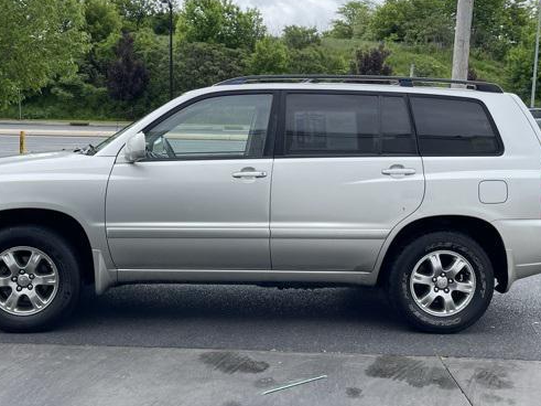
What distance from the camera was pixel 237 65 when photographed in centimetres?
4993

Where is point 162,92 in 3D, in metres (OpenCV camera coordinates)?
(-7.75, -7.95, 49.06)

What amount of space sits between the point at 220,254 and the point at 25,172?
151cm

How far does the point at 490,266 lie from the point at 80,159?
10.1 ft

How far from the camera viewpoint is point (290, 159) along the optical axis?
194 inches

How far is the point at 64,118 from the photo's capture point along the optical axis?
1872 inches

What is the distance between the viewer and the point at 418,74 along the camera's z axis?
55329 mm

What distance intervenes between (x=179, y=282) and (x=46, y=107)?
46390 mm

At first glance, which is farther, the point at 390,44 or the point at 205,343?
the point at 390,44

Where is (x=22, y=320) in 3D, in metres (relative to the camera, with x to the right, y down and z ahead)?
(-1.78, 0.84, 4.88)

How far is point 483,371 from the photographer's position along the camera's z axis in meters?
4.47

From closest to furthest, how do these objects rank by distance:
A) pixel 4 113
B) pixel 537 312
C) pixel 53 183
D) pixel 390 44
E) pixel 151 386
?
pixel 151 386 < pixel 53 183 < pixel 537 312 < pixel 4 113 < pixel 390 44

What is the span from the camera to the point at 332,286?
5.17 meters

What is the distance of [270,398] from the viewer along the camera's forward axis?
3.90 metres

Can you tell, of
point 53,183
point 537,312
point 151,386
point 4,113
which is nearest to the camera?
point 151,386

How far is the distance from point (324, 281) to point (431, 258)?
0.79m

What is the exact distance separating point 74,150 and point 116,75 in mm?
42450

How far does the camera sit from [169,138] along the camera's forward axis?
501cm

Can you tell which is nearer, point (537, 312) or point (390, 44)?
point (537, 312)

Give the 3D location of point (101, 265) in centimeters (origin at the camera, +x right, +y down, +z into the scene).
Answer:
(-121, 45, 489)

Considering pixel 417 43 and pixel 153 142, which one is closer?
pixel 153 142

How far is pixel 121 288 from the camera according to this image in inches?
247

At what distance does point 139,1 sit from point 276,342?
73.2 meters
